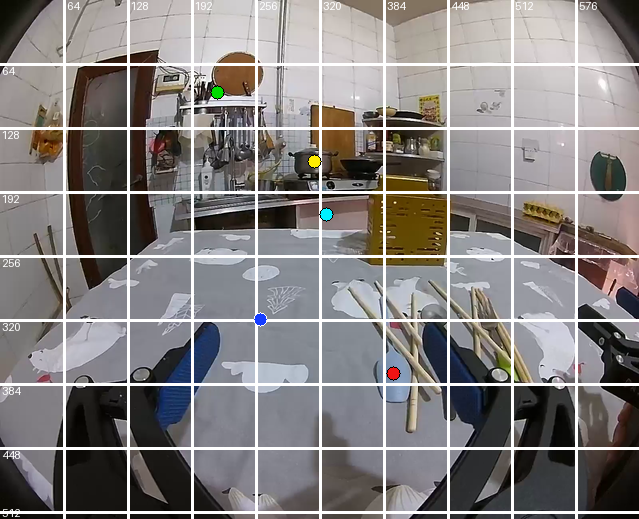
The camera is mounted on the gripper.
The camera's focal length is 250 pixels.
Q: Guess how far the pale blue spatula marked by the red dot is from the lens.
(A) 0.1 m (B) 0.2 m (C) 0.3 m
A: B
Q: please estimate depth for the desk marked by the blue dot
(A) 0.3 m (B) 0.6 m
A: A
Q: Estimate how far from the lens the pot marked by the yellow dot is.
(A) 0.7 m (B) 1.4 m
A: B
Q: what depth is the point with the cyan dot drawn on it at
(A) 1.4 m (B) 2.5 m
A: A
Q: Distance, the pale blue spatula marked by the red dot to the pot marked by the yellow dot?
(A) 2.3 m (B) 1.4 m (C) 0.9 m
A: B
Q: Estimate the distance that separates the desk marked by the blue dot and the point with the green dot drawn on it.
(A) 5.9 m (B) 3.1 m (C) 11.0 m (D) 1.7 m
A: D
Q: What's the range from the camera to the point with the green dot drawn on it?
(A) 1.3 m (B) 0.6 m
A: A
